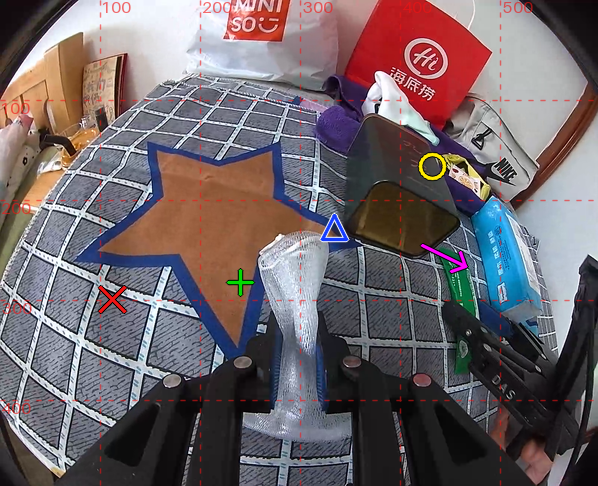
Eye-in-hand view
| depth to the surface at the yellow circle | 6.4 in |
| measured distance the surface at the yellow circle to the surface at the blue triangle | 4.2 in |
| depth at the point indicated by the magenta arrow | 8.0 in |
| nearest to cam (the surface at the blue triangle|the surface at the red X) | The surface at the red X |
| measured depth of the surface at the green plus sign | 5.2 in |
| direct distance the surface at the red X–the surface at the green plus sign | 3.2 in |
